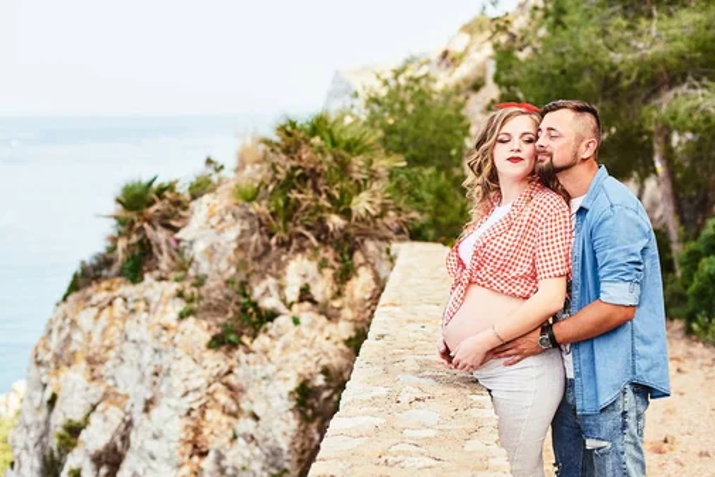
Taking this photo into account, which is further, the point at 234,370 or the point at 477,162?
the point at 234,370

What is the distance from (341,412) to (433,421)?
1.85 feet

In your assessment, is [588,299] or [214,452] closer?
[588,299]

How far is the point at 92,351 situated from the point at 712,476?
9460 millimetres

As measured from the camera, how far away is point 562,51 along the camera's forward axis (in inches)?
489

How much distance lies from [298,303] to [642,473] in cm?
785

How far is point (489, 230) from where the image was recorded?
352 centimetres

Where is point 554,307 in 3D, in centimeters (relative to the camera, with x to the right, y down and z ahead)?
(86, 30, 326)

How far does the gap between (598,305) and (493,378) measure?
0.74 m

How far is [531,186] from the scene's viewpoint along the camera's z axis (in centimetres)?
354

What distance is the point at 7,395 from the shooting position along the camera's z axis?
113 ft

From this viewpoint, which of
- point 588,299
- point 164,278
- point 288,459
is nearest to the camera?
point 588,299

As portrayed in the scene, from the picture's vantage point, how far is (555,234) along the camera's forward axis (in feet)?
10.8

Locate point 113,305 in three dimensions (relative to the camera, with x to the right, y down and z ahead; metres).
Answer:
(-3.97, 1.09, 12.34)

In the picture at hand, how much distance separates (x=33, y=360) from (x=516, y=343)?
40.0 feet

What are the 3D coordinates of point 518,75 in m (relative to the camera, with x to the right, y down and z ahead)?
(2.94, -2.96, 13.57)

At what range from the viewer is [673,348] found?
10014 mm

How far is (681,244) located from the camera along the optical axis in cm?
1294

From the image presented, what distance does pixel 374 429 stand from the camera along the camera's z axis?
13.2 ft

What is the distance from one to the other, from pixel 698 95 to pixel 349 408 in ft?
29.6

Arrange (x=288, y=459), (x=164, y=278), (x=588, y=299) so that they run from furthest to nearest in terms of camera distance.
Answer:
(x=164, y=278) → (x=288, y=459) → (x=588, y=299)

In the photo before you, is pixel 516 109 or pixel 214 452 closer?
pixel 516 109

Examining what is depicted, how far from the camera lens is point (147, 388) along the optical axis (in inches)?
441
